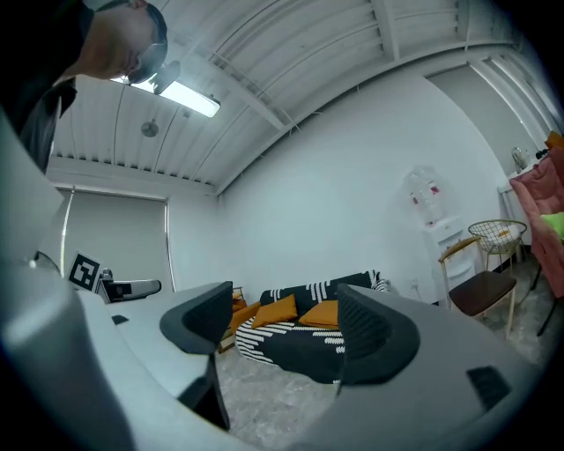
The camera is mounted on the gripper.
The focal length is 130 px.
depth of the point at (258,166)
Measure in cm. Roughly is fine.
Somewhere near 209 centimeters.
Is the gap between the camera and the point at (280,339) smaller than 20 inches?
No
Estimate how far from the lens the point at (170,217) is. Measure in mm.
It's roughly 1732 millimeters from the lens.
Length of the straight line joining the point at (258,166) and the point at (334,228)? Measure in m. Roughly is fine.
roughly 1.55 meters
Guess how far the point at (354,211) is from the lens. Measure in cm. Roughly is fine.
About 125 centimeters.
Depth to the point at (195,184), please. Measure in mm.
About 2188 millimeters.
